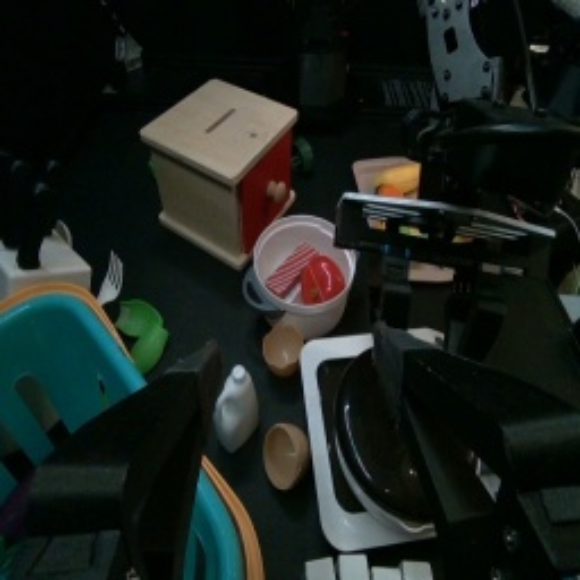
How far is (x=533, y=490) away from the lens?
7.2 centimetres

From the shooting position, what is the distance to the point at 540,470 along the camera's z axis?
2.82 inches

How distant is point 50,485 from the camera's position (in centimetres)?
6.9

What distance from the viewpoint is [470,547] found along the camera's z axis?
99mm

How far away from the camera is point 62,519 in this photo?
0.224 ft

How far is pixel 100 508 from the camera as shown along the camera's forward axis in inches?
2.69

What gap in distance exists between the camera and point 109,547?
0.222 ft

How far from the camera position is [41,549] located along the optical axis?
0.068 metres
